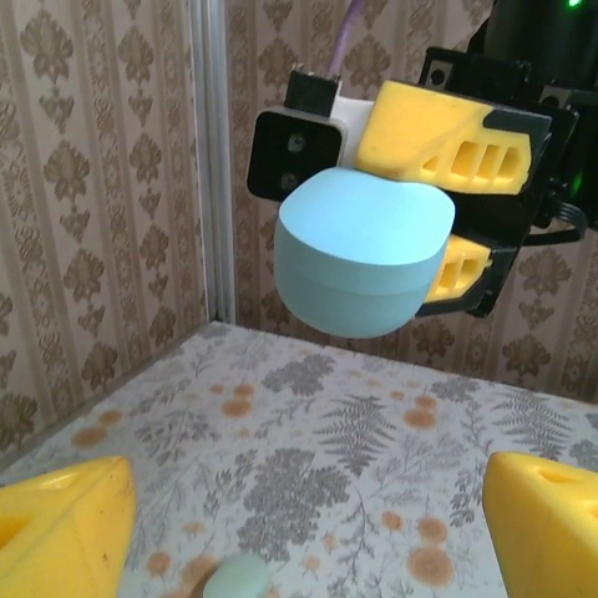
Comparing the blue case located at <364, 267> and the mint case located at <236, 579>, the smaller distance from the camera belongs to the blue case.
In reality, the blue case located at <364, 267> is 3.7 centimeters wide.
